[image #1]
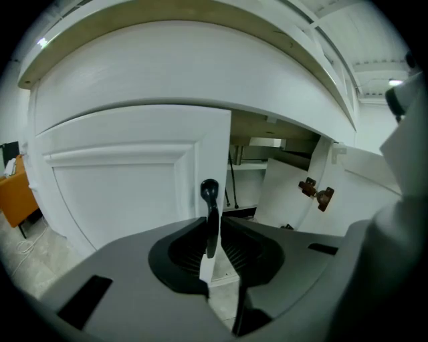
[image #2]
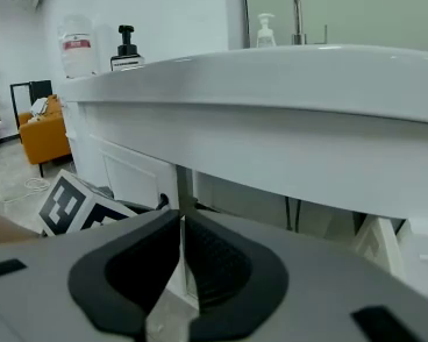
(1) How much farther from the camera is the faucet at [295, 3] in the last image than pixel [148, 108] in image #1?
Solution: 25.8 centimeters
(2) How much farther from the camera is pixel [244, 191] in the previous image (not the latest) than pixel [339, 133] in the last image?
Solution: 56.3 centimeters
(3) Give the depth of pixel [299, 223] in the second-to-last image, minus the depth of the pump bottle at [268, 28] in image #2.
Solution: -16.5 centimeters
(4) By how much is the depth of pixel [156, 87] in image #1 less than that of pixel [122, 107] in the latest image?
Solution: 20.1 centimeters
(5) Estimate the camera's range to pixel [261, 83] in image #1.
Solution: Around 7.1 centimeters
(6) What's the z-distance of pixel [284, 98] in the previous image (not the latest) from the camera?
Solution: Around 8.7 centimeters
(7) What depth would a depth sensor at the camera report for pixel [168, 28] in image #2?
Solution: Around 62.0 centimeters
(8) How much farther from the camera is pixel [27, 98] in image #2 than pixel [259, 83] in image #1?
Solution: 170.3 centimeters
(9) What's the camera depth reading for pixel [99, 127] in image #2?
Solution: Around 34.7 centimeters
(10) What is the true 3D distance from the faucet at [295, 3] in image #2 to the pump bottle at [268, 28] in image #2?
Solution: Around 10.7 centimeters
